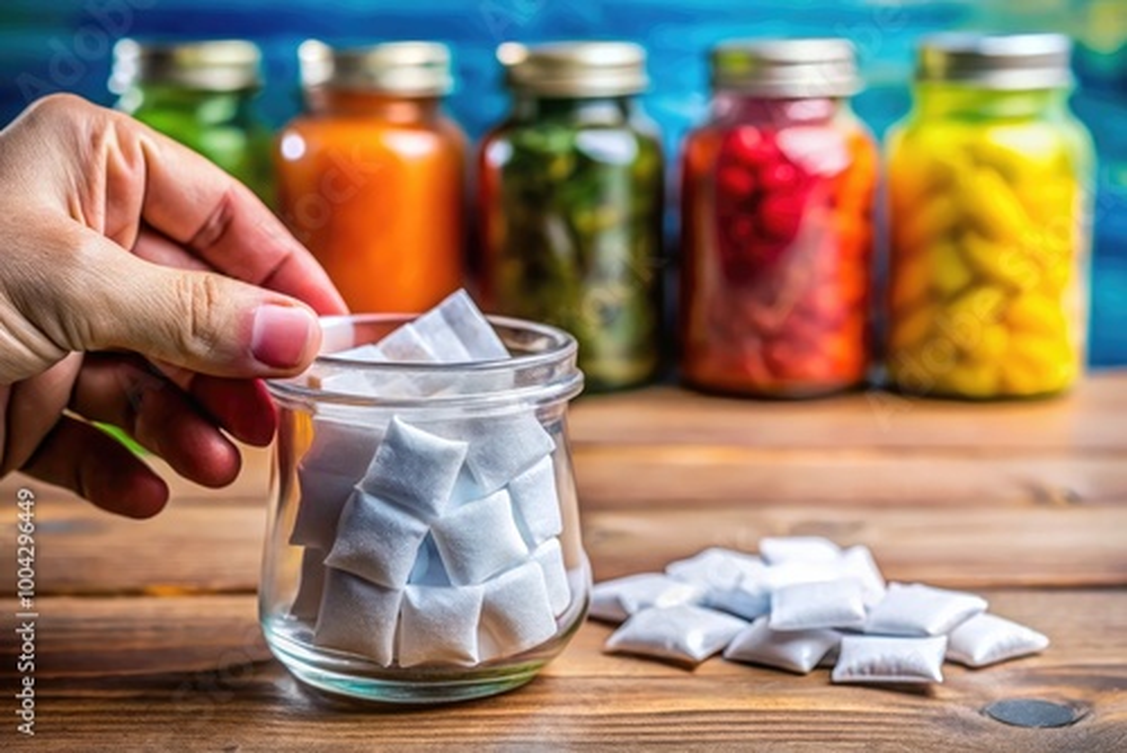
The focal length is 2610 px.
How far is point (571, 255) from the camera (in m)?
0.966
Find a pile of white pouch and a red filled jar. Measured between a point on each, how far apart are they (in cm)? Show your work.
Pile of white pouch: at (803, 614), depth ≈ 68.5 cm
Red filled jar: at (781, 224), depth ≈ 96.6 cm
Difference across the image ≈ 12.0 cm
Depth difference = 96.6 − 68.5 = 28.1 cm
Straight-line distance = √(difference across the image² + depth difference²) = √(12.0² + 28.1²) = 30.6 cm
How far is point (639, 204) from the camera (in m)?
0.986
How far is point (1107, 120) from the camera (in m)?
1.051
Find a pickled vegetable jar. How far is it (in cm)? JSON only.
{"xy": [988, 224], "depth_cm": 95.7}
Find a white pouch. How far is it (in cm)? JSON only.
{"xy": [675, 634], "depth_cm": 68.8}
